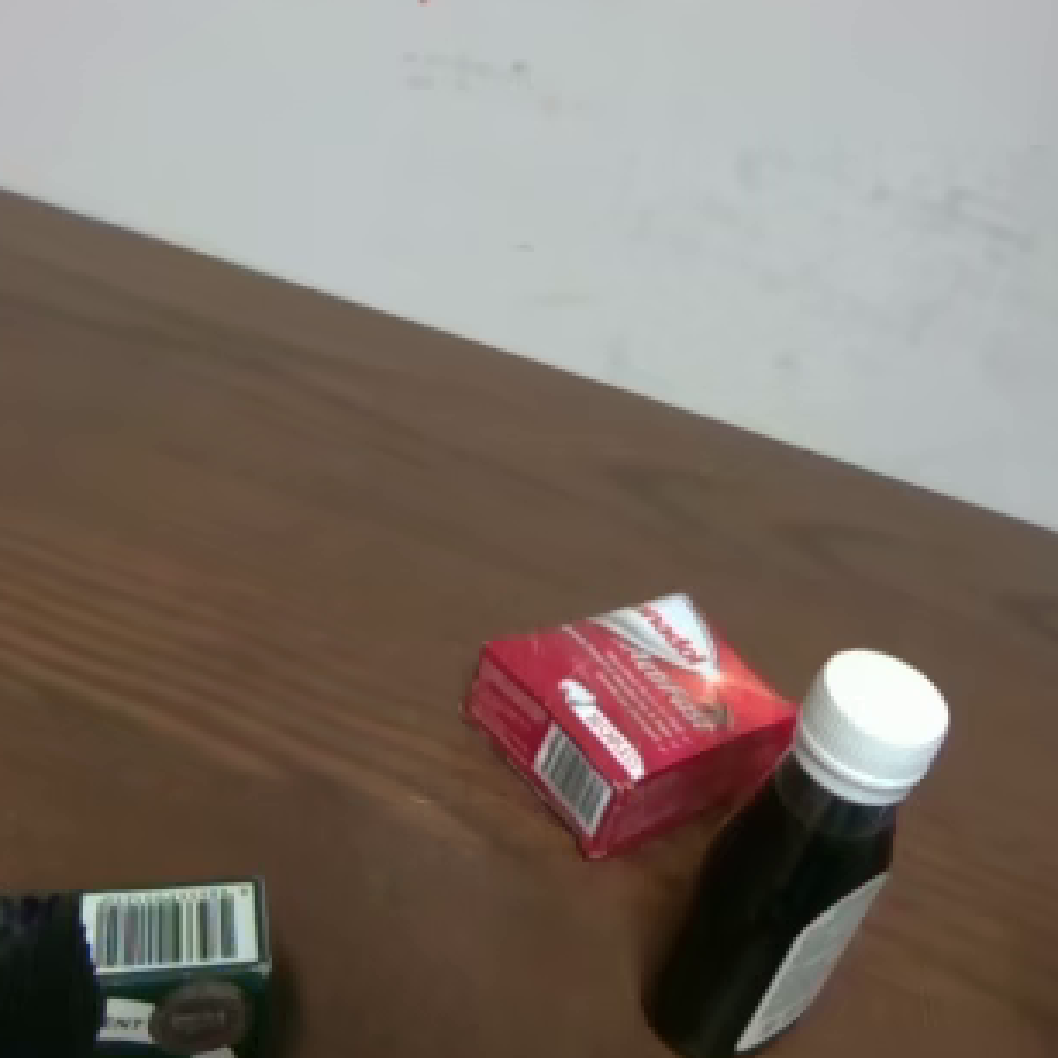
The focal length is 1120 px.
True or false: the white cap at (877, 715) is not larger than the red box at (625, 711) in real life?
True.
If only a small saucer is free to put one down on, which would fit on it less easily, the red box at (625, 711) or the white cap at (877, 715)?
The red box.
